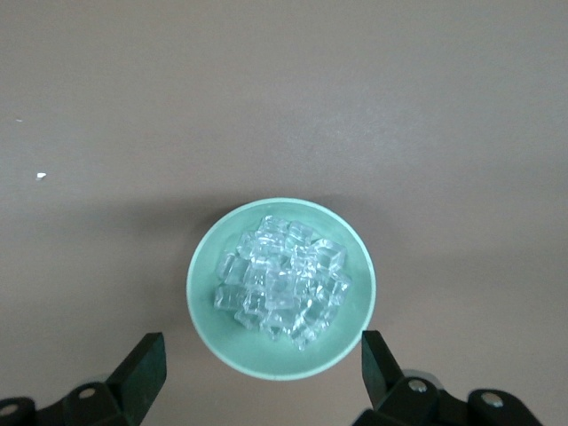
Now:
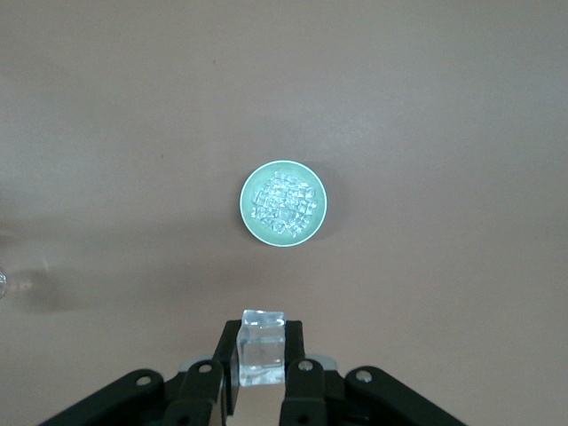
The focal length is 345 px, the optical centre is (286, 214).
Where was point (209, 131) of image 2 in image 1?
[134, 131]
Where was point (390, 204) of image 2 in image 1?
[491, 281]
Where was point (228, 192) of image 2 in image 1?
[173, 251]
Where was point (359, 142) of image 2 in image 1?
[436, 159]
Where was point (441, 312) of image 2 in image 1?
out of view
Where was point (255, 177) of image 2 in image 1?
[225, 228]
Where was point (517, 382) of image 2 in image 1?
out of view
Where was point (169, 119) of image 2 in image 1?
[55, 103]
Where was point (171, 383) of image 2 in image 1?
on the gripper
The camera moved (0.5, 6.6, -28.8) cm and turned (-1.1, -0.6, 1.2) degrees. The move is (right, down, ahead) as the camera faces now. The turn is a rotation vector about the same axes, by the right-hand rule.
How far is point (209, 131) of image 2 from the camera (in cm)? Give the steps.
In image 1: (134, 131)
Lens distortion: small
With the camera's turn undone = (134, 131) rotated by (1.1, 0.6, -1.2) degrees = (136, 128)
Parallax in x = 136 - 209 = -73 px
Pixels from centre = 136 - 286 = -150 px
Depth = (focal length * move right - pixels from centre * move ahead) / parallax = (345 * 0.5 - (-150) * (-28.8)) / (-73) = (172.5 - 4320) / (-73) = -4147.5 / (-73) = 56.8 cm
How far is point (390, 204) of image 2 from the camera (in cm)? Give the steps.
In image 1: (491, 281)
Lens distortion: small
With the camera's turn undone = (491, 281) rotated by (1.1, 0.6, -1.2) degrees = (497, 270)
Parallax in x = 497 - 390 = 107 px
Pixels from centre = 497 - 286 = 211 px
Depth = (focal length * move right - pixels from centre * move ahead) / parallax = (345 * 0.5 - 211 * (-28.8)) / 107 = (172.5 - (-6076.8)) / 107 = 6249.3 / 107 = 58.4 cm
